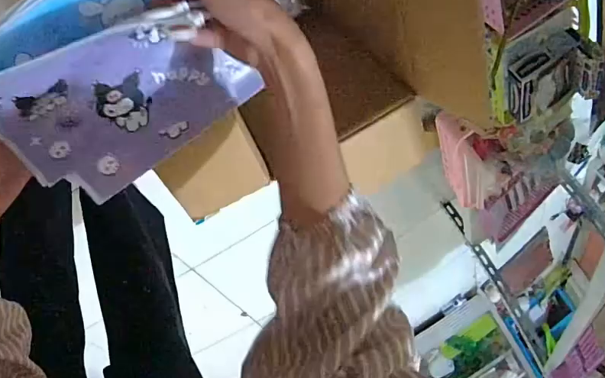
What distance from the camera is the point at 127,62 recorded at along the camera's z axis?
377mm

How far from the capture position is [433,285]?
1.83 metres

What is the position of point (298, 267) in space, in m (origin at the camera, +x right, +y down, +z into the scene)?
(-0.002, 0.051, 0.312)

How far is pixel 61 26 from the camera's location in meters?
0.32

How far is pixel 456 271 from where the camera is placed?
189.1 cm

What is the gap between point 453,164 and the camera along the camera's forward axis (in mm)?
855

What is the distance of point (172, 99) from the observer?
0.42 metres

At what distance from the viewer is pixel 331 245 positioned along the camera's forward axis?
12.31 inches

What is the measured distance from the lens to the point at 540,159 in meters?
0.86

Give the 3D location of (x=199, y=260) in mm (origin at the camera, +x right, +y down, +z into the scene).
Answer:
(-254, 177, 1145)

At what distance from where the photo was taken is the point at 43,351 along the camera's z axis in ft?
1.61
